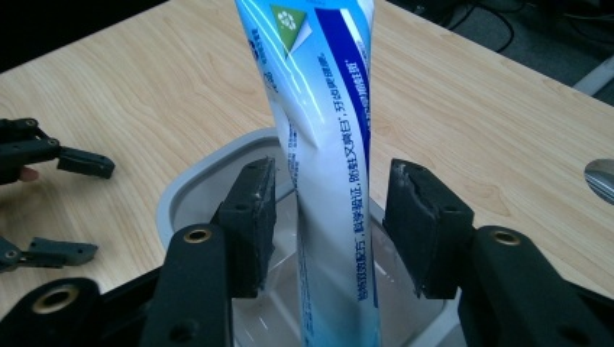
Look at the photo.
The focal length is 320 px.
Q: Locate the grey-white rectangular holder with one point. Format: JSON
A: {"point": [196, 180]}
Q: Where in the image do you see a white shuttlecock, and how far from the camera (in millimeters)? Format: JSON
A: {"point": null, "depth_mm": null}
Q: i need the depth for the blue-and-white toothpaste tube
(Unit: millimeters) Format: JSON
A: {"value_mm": 91}
